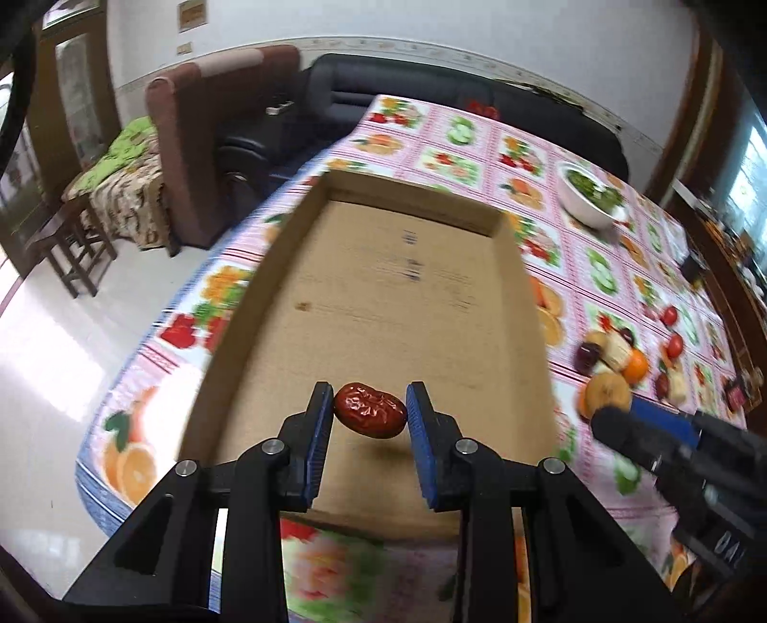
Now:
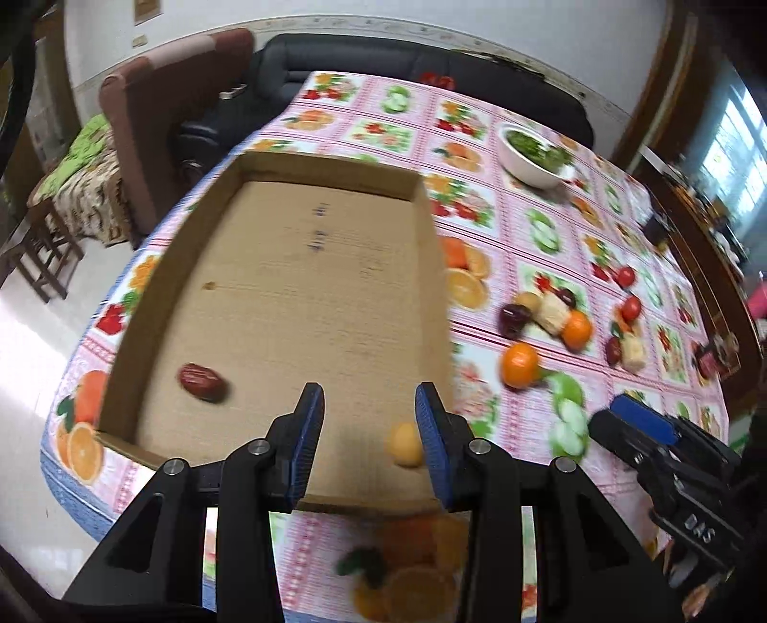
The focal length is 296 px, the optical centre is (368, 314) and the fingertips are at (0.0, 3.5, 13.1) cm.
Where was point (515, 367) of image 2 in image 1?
[594, 401]
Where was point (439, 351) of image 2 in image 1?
[539, 387]
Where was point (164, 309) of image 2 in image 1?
[253, 326]
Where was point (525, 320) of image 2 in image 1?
[596, 358]
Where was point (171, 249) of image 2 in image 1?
[265, 263]
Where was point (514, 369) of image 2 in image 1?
[593, 403]
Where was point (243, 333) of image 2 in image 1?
[339, 358]
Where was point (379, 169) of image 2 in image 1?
[462, 202]
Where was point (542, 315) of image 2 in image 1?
[610, 353]
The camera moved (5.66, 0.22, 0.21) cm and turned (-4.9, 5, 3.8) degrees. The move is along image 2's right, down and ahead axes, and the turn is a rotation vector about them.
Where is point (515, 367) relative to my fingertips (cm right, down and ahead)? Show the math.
Match in image 1: (594, 401)
Lens distortion: too large to triangulate
Estimated depth ≈ 19.0 cm
Right of the camera ≈ 10.4 cm
Down from the camera ≈ 3.8 cm
From the fingertips = (right, down, depth) - fingertips = (10.4, 3.8, 19.0) - (0.0, 3.5, 13.1) = (10.4, 0.3, 5.9) cm
If I closed now, would that point be between the fingertips? no
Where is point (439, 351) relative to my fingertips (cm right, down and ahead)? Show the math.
Match in image 1: (539, 387)
Lens distortion: too large to triangulate
Estimated depth ≈ 18.4 cm
Right of the camera = (x - centre x) × depth / focal length = (439 - 368) × 18.4 / 296 = 4.4 cm
Down from the camera = (y - centre y) × depth / focal length = (351 - 314) × 18.4 / 296 = 2.3 cm
From the fingertips = (right, down, depth) - fingertips = (4.4, 2.3, 18.4) - (0.0, 3.5, 13.1) = (4.4, -1.2, 5.3) cm
If I closed now, would that point be between the fingertips? no
